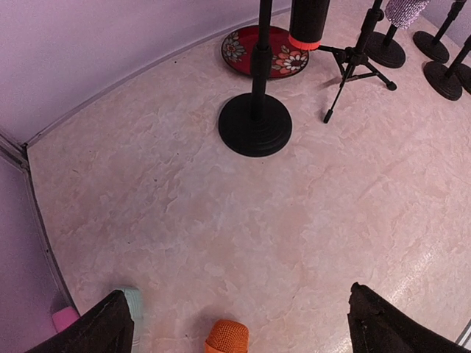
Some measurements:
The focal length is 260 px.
Looking down the gripper's axis, how far ahead of the tips is the red flowered plate at (x=290, y=60), in mm? Reply in plain English. Depth-wise, along the approach, the red flowered plate at (x=290, y=60) lies in front of the fingers by 421 millimeters.
Quick one: fingertip distance to the orange microphone at (x=228, y=337), in mm? Reply in plain English. The gap between the jaw tips and the orange microphone at (x=228, y=337) is about 183 millimeters.
Alignment to the black microphone at (x=307, y=12), two components please: lateral and vertical. In mm, please. Reply in plain English. To aim the arm at the black microphone at (x=307, y=12), jog it 62 millimeters to the right and 132 millimeters up.
Measured only along the gripper's pointing direction, how far away from the fingertips is the black microphone at (x=307, y=12), in mm? Reply in plain English. The gripper's remaining advance to be level with the black microphone at (x=307, y=12) is 172 millimeters.
How far left or right should I steer the arm to line up with the black stand at (x=255, y=125), in mm? Reply in plain English. To line the gripper up with the black stand at (x=255, y=125), it needs to move 28 millimeters to the right.
left or right of the jaws: the red flowered plate at (x=290, y=60)
Reply in plain English. Aligning the TCP with the red flowered plate at (x=290, y=60) requires a shift to the right.
